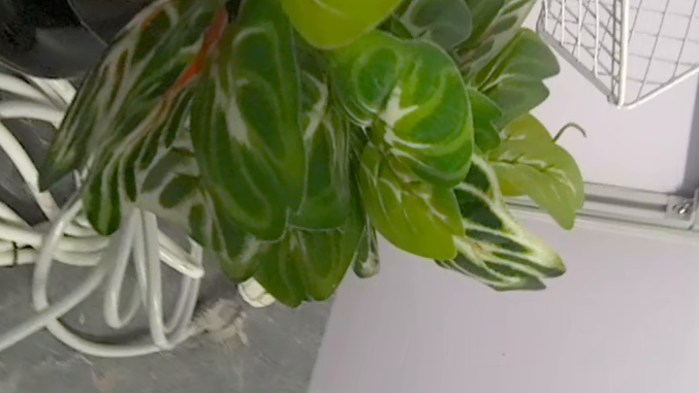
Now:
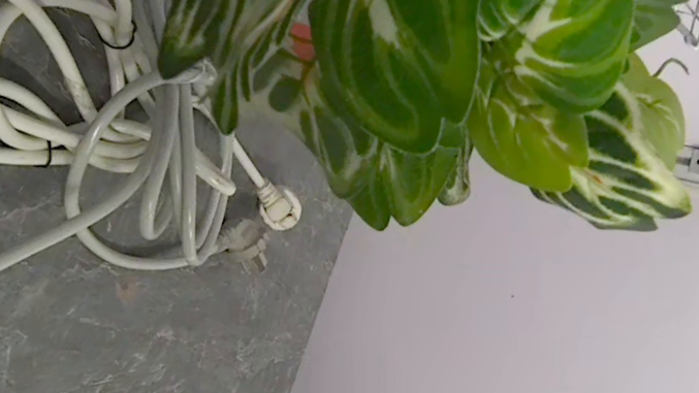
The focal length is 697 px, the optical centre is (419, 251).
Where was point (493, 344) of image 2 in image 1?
out of view
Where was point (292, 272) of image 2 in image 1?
[278, 347]
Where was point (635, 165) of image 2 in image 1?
[503, 231]
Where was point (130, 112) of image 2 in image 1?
hidden
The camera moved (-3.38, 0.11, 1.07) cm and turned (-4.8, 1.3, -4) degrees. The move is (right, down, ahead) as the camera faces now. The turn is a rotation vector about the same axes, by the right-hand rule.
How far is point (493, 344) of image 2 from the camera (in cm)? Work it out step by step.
Match in image 1: out of view, so can't triangulate
Estimated depth: about 76.4 cm
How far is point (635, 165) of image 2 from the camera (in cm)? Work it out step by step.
Match in image 1: (503, 231)
Lens distortion: small
Corrected for the turn = (503, 231) rotated by (4.8, -1.3, 4) degrees = (491, 178)
Parallax in x = 491 - 635 = -144 px
Pixels from centre = 491 - 419 = 72 px
Depth = (focal length * move right - pixels from centre * move ahead) / parallax = (697 * (-3.38) - 72 * 1.07) / (-144) = (-2355.86 - 77.04) / (-144) = -2432.9 / (-144) = 16.9 cm
